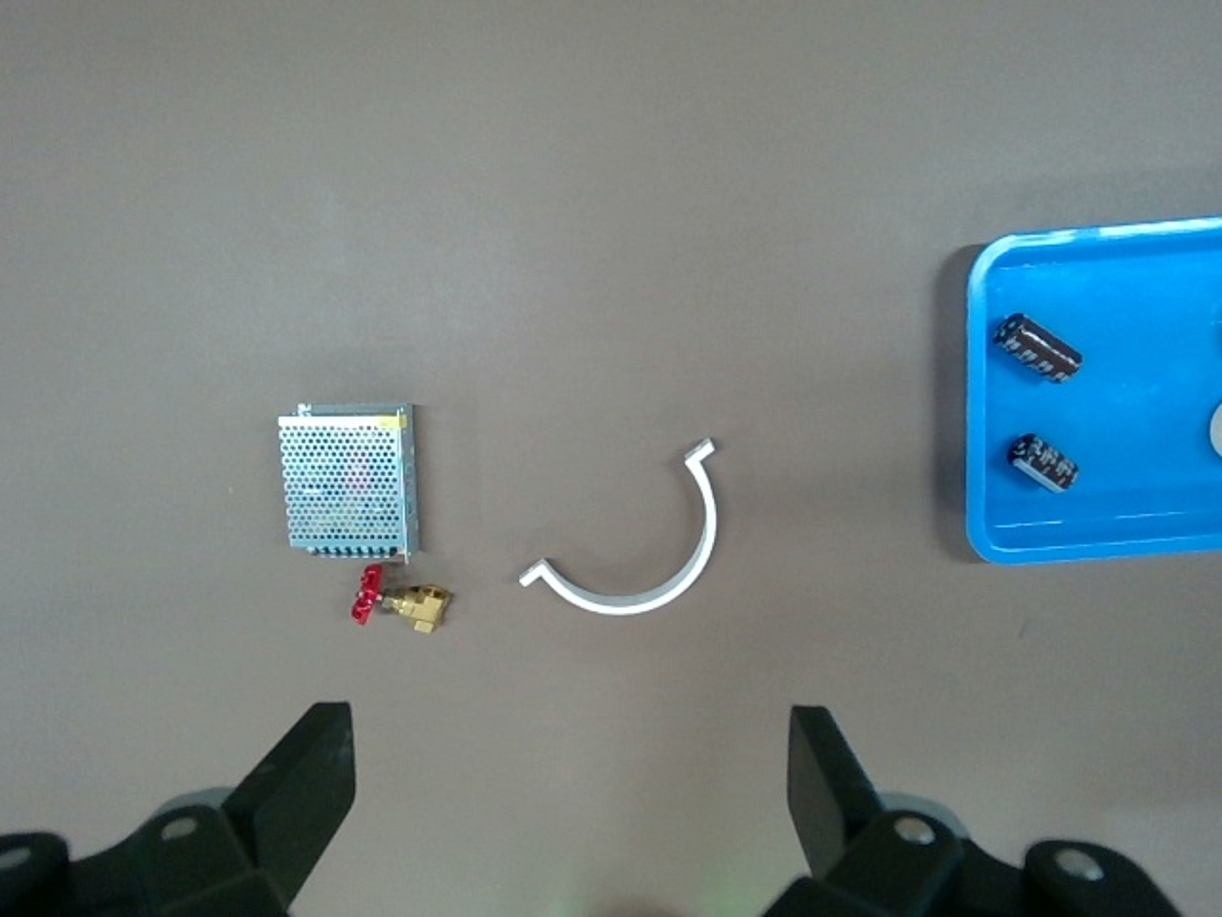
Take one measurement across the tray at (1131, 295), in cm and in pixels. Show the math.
Actual span ≈ 26.2 cm
Edges: (1094, 228), (1094, 556)
Span in the image = 556 - 228 = 328 px
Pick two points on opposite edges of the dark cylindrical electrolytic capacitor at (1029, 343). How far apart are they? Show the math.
Actual span ≈ 6.5 cm
Edges: (1003, 325), (1073, 374)
Span in the image = √((1073 - 1003)² + (374 - 325)²) = 85 px
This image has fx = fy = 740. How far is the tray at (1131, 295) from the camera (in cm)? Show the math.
Depth = focal length × actual span / span in the image = 740 × 26.2 / 328 = 59.1 cm
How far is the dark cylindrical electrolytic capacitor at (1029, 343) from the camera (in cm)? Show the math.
Depth = focal length × actual span / span in the image = 740 × 6.5 / 85 = 56.6 cm
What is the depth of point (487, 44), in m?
0.568
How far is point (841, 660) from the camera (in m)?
0.657
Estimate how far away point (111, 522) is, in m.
0.648
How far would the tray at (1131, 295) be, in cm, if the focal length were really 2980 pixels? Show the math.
Depth = focal length × actual span / span in the image = 2980 × 26.2 / 328 = 238.0 cm
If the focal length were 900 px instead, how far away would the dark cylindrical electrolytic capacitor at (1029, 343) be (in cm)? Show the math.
Depth = focal length × actual span / span in the image = 900 × 6.5 / 85 = 68.8 cm
